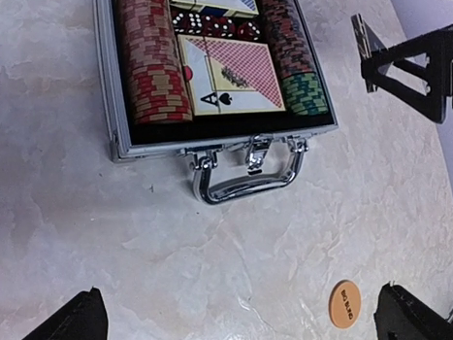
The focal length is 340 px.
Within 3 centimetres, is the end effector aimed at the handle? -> No.
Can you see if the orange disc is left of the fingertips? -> No.
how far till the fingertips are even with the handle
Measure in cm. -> 15.8
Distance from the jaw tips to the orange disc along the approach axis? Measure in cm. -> 14.1
